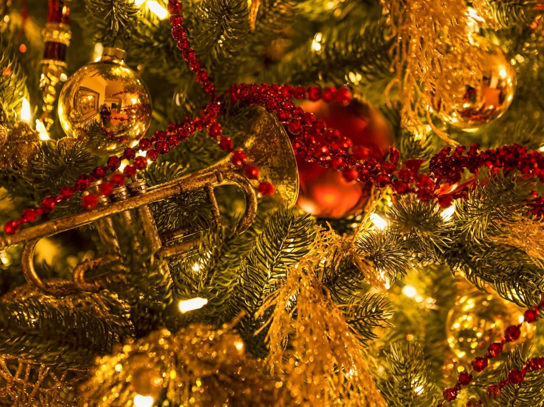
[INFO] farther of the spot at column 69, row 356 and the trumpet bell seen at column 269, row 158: trumpet bell seen at column 269, row 158
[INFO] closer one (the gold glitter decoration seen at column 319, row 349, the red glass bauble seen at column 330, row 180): gold glitter decoration
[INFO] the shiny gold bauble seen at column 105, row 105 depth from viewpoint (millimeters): 435
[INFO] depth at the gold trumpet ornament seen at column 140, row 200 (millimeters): 410
